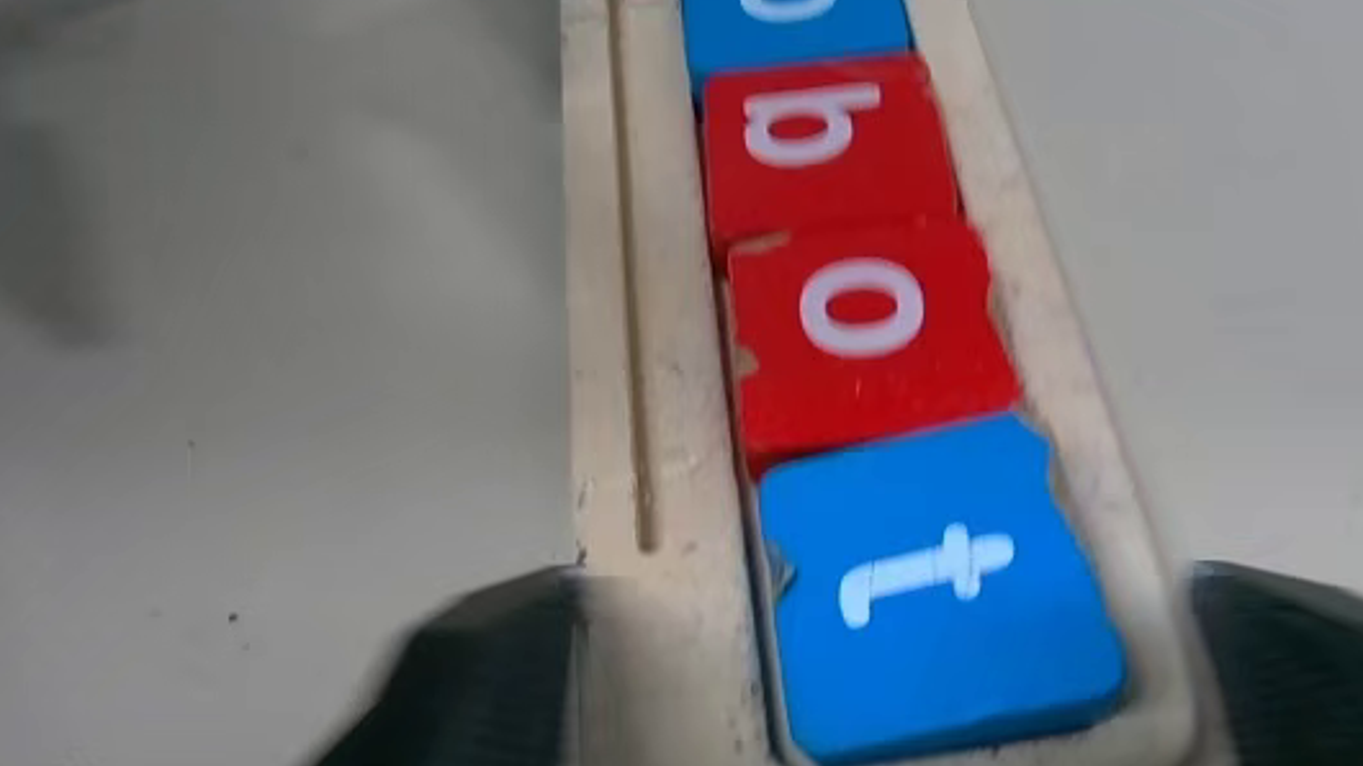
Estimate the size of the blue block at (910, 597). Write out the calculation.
Physical size ≈ 3.0 cm
Opposite edges: (778, 624), (1086, 562)
Size in pixels = √((1086 − 778)² + (624 − 562)²) = 314 px
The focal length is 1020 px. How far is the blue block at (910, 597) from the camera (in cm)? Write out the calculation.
Depth = focal length × physical size ÷ size in pixels = 1020 × 3.0 ÷ 314 = 9.7 cm
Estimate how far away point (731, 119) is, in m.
0.136
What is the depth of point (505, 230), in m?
0.142
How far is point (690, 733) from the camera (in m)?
0.100
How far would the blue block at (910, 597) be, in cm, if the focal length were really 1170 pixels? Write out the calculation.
Depth = focal length × physical size ÷ size in pixels = 1170 × 3.0 ÷ 314 = 11.2 cm
